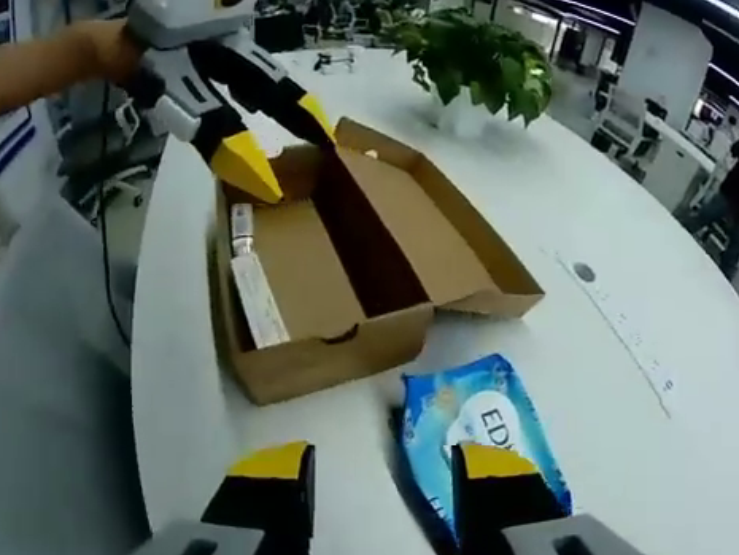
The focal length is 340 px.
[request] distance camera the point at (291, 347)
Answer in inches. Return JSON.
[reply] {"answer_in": 9}
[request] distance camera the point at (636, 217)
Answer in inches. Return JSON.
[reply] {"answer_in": 23}
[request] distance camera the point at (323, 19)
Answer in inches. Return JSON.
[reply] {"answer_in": 184}
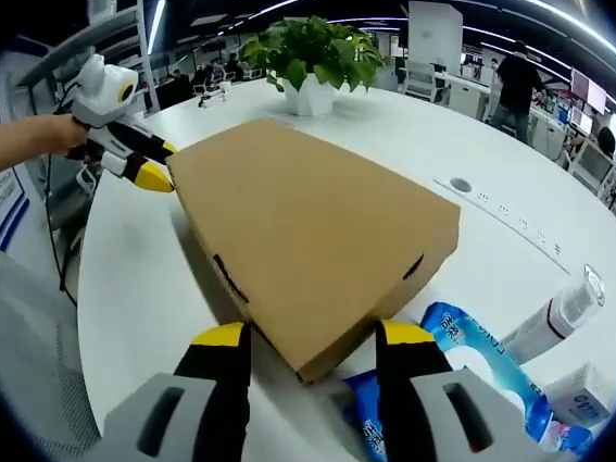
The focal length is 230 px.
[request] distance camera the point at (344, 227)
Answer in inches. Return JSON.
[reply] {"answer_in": 5}
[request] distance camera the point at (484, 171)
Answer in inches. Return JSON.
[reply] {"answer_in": 14}
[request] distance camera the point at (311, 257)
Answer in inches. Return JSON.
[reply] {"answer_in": 5}
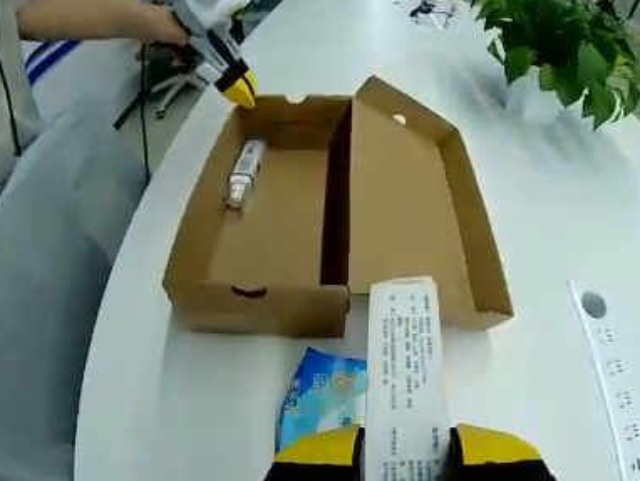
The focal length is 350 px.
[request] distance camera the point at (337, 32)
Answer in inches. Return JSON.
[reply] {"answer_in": 34}
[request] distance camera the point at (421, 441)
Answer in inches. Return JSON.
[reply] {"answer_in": 4}
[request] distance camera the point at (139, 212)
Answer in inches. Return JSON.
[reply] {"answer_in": 17}
